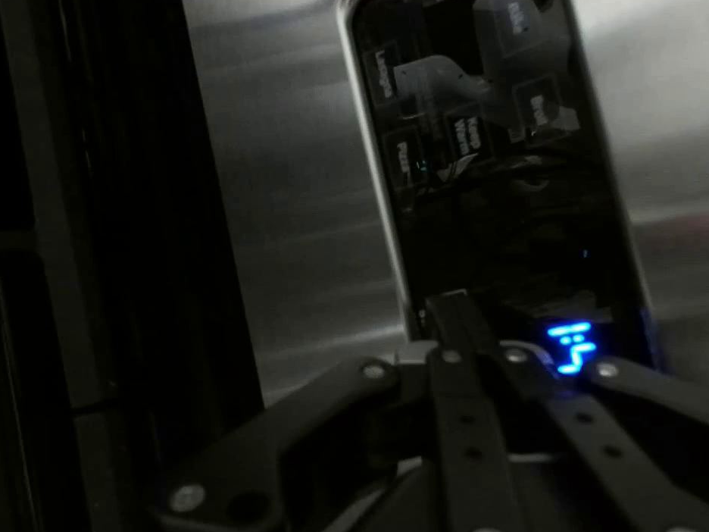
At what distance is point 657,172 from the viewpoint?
0.480 ft

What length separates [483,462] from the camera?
3.36 inches

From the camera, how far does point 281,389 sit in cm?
19.6

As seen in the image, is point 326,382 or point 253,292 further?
point 253,292

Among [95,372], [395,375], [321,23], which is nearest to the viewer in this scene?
[395,375]

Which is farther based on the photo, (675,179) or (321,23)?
(321,23)

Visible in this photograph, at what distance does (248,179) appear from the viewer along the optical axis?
0.200 m

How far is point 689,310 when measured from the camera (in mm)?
144

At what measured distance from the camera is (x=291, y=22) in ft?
0.631

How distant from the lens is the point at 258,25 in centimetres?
19.7

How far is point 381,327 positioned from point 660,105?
0.101 meters

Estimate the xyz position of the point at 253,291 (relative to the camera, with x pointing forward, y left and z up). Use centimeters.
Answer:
(20.0, 3.6, -0.9)

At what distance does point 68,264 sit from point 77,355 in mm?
40

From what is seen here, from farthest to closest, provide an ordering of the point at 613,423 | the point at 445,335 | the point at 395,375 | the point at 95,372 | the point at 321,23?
the point at 95,372 → the point at 321,23 → the point at 445,335 → the point at 395,375 → the point at 613,423

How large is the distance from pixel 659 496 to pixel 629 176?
0.318 feet

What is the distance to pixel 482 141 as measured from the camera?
0.554 feet

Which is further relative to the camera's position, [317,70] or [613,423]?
[317,70]

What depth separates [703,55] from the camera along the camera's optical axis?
14.1 cm

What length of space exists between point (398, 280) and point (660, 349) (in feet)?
0.250

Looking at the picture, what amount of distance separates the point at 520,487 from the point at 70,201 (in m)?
0.227

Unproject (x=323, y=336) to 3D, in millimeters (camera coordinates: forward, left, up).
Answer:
(190, 11, -24)

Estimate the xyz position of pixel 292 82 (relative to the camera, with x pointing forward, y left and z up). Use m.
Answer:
(0.193, 0.021, 0.064)

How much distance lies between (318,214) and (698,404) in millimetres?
122
